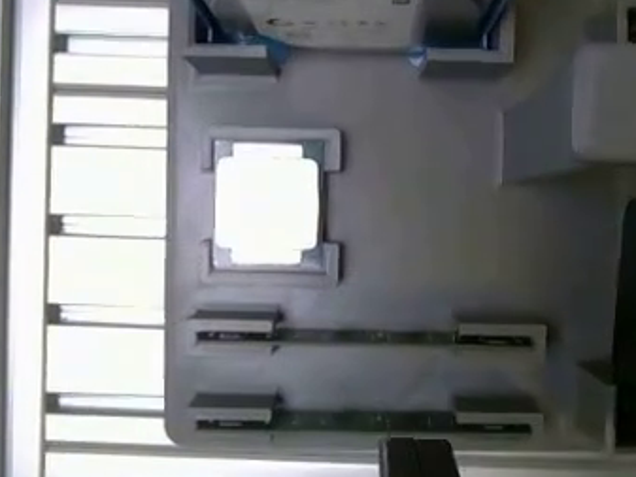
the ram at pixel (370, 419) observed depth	0.32m
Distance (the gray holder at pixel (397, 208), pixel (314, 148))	0.04m
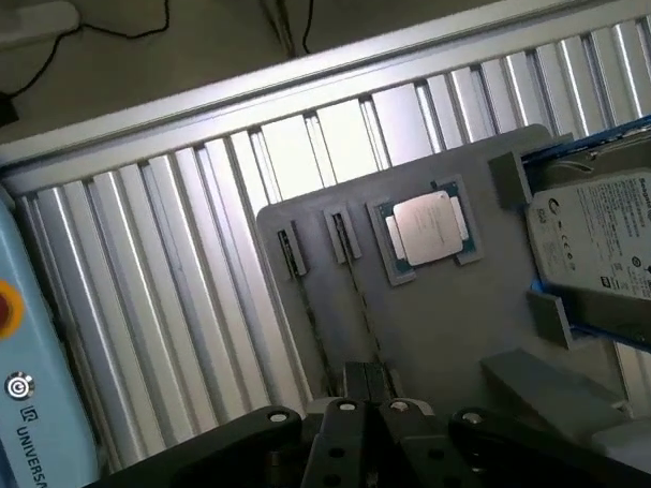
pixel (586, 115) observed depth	0.29m
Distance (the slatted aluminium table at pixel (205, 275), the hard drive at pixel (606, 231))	0.24m
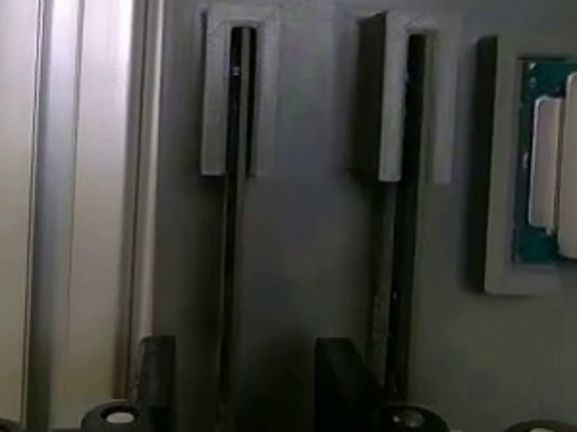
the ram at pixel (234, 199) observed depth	0.17m
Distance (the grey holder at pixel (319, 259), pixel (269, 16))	0.06m
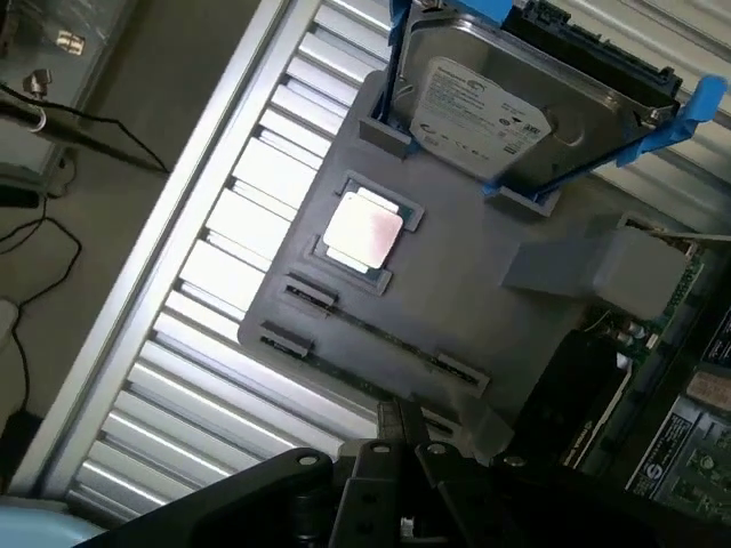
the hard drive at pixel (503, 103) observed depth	0.19m
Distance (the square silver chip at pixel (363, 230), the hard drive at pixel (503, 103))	0.12m
